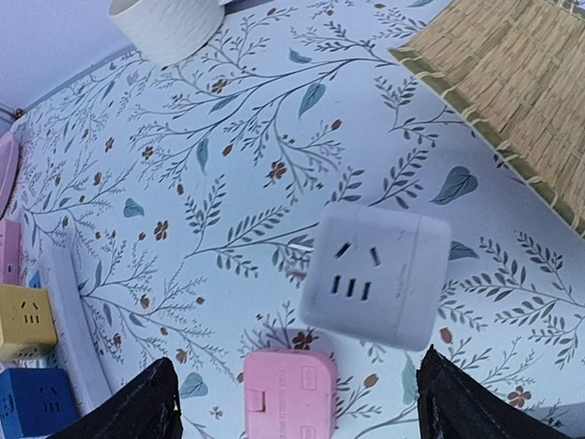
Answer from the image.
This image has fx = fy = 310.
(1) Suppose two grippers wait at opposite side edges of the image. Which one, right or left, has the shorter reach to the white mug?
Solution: left
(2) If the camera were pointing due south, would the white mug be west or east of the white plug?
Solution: east
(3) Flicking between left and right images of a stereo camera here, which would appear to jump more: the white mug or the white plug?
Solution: the white plug
